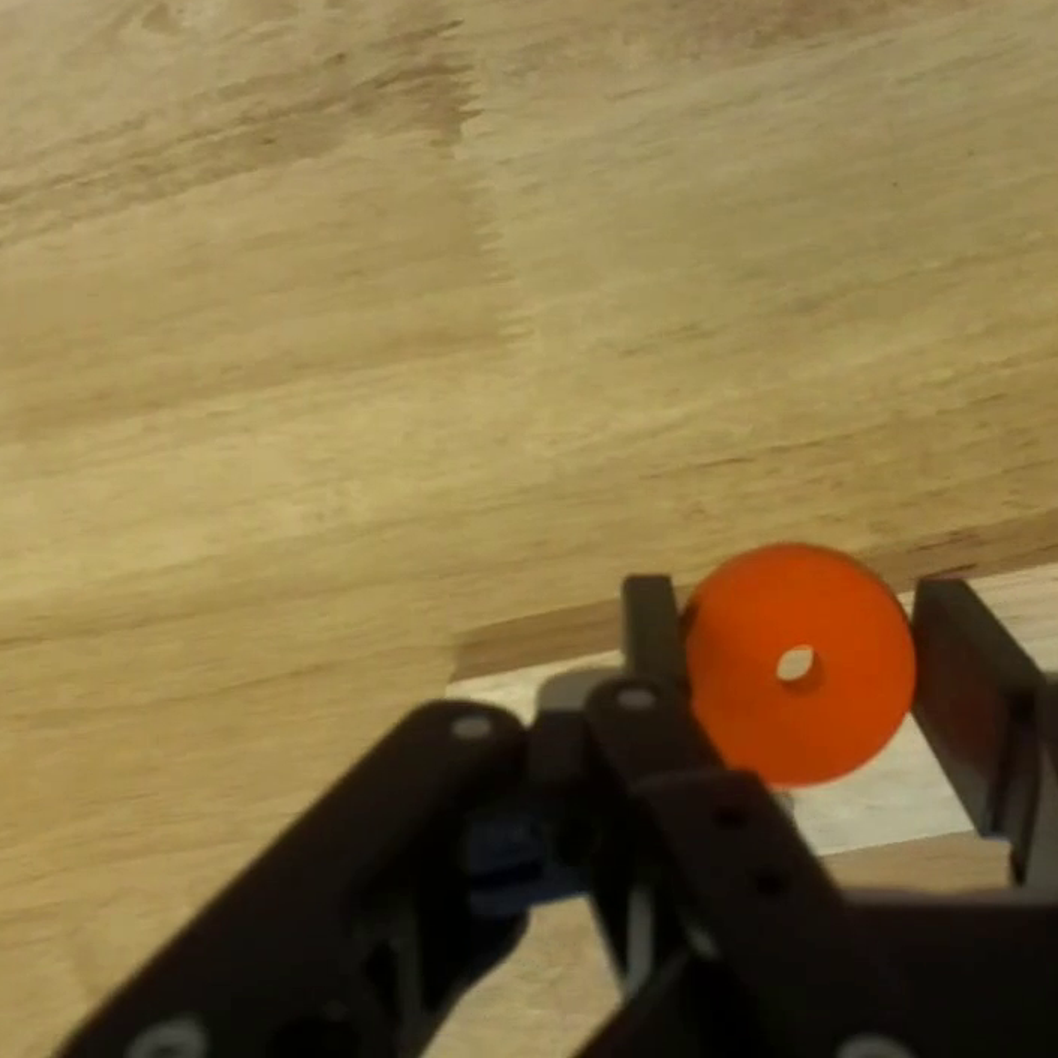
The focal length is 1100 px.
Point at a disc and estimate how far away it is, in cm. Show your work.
Location: (806, 730)
Endpoints: (789, 543), (811, 783)
Size in pixels = √((811 - 789)² + (783 - 543)²) = 241 px
Actual size ≈ 3.6 cm
Distance from the camera = focal length × actual size / size in pixels = 1100 × 3.6 / 241 = 16.4 cm
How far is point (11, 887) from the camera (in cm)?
27.6
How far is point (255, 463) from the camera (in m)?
0.255
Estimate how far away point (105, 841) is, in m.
0.272
